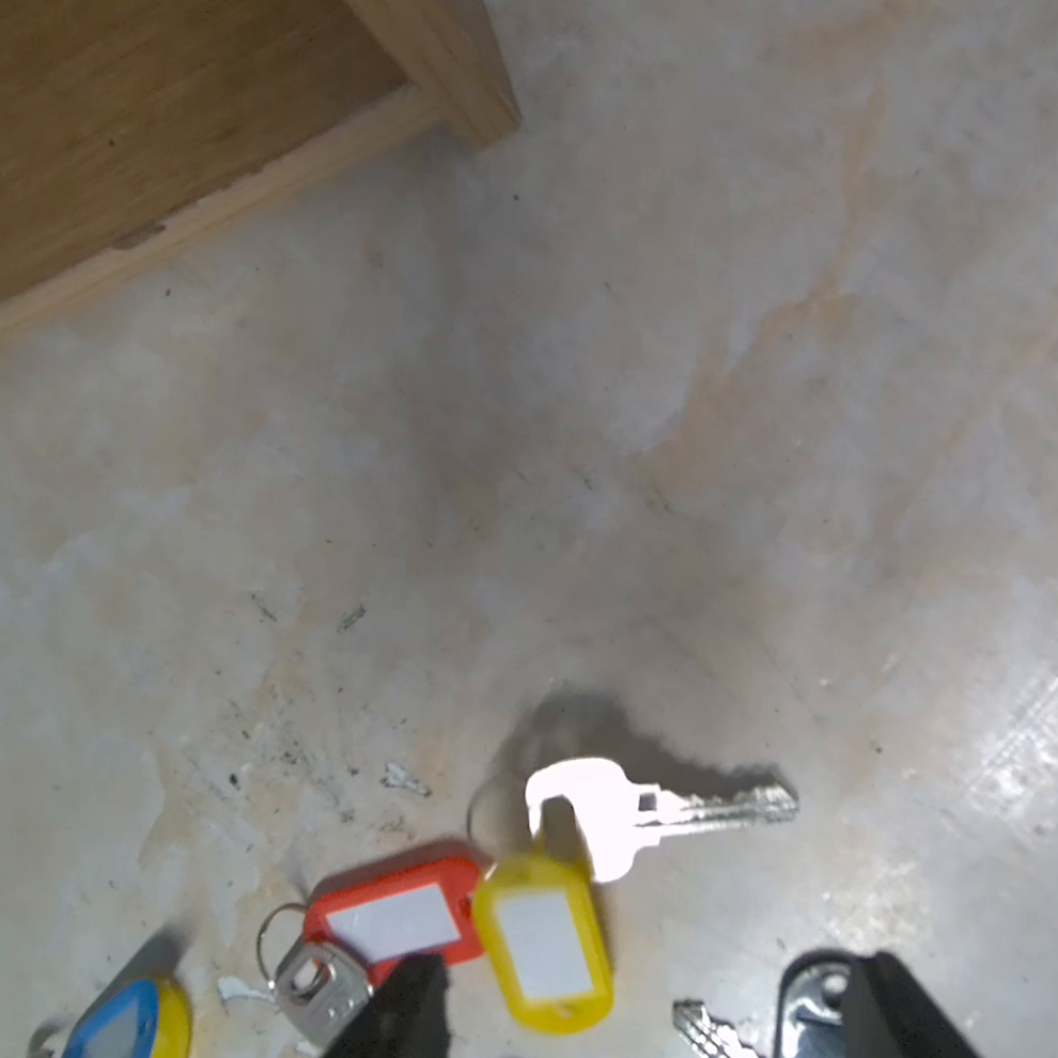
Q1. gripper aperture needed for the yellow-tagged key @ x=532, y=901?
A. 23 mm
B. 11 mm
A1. A

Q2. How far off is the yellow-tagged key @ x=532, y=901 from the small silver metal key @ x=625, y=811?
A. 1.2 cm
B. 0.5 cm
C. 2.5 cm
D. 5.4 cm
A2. C

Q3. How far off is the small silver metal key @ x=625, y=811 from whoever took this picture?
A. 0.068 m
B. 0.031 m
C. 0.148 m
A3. C

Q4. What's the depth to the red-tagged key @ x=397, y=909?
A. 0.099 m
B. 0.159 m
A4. B

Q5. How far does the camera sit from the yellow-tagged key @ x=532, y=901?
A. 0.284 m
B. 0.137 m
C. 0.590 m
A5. B

